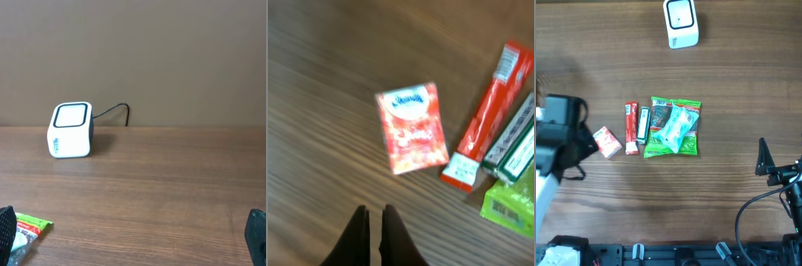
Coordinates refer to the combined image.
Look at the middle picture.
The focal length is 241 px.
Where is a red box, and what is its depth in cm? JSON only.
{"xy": [411, 127], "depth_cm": 21.5}
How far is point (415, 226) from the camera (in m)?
0.247
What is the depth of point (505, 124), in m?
0.244
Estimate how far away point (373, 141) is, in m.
0.233
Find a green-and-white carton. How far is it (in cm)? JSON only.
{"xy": [527, 133], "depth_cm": 21.4}
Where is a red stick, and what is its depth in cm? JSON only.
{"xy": [491, 114], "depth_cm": 23.2}
